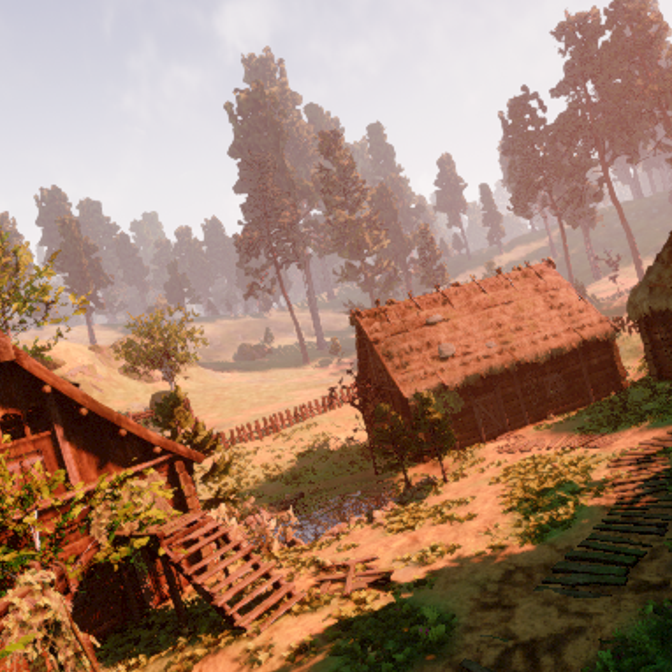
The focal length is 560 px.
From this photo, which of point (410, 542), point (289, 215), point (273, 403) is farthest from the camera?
point (289, 215)

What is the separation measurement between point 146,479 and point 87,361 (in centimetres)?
5250

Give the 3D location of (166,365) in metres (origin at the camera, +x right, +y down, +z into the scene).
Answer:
(-15.00, 2.69, 51.65)

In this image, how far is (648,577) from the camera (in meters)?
9.97

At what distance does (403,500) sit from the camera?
68.6 ft

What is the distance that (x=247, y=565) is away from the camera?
13482mm

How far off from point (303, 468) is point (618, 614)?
78.6 feet

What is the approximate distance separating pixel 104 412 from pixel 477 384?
1771cm

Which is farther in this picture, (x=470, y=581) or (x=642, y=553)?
(x=470, y=581)

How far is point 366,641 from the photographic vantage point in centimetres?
1026

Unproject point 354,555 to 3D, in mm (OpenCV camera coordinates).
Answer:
(562, 6102, 15523)

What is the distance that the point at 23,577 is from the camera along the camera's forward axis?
8208 mm

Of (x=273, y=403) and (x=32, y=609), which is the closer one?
(x=32, y=609)

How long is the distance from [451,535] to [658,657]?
7310 millimetres

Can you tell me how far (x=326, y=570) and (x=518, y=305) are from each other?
66.4ft

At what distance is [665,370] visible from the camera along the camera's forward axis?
81.1ft

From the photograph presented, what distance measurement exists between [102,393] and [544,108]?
65.6 meters

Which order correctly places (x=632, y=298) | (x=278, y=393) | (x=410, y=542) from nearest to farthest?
(x=410, y=542)
(x=632, y=298)
(x=278, y=393)

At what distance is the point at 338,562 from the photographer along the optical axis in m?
14.8

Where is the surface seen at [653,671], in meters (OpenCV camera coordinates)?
(4.38, 4.62, 7.38)

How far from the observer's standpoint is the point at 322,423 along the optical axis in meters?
39.2

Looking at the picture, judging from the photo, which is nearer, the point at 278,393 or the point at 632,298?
the point at 632,298

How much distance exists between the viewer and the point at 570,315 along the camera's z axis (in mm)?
29616
